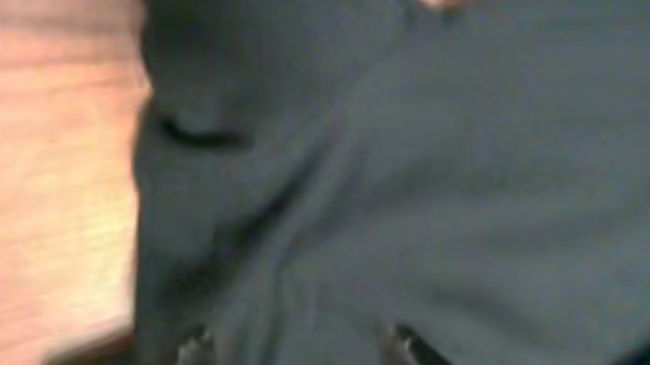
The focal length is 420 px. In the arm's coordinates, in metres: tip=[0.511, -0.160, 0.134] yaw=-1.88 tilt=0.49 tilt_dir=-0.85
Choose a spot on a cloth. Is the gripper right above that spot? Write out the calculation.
Cloth: at (421, 166)
Going straight down, the gripper lands at: (231, 248)
Offset right in the image ≈ 0.113 m
Offset up in the image ≈ 0.047 m
Image right, in the arm's axes = (cos(yaw), sin(yaw)) = (cos(-1.88), sin(-1.88)) = (-0.304, -0.953)
Image up, in the arm's axes = (-sin(yaw), cos(yaw)) = (0.953, -0.304)
Move = offset right × image right + offset up × image up = 0.113 × (-0.304, -0.953) + 0.047 × (0.953, -0.304) = (0.010, -0.122) m
Goal = tip + move = (0.511, -0.160) + (0.010, -0.122) = (0.521, -0.282) m
Length of the move = √(0.010² + (-0.122)²) = 0.122 m
Lined up (within 0.02 m)? 0.122 ≥ 0.02, so no
